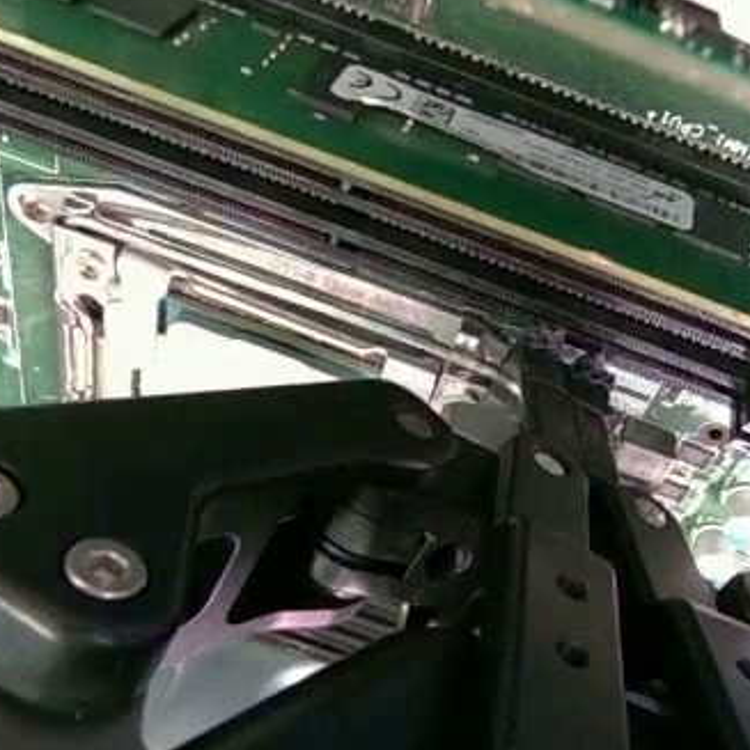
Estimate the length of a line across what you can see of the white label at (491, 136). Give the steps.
Real span: about 4.7 cm
Edge pixels: (338, 77), (693, 215)
Span in the image = sqrt((693 - 338)^2 + (215 - 77)^2) = 381 px
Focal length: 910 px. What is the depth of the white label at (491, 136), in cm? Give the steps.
Distance = focal length * real span / span in the image = 910 * 4.7 / 381 = 11.2 cm
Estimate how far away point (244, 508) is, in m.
0.092
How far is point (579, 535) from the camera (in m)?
0.106
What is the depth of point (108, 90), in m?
0.133
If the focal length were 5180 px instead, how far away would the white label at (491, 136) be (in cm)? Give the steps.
Distance = focal length * real span / span in the image = 5180 * 4.7 / 381 = 63.9 cm
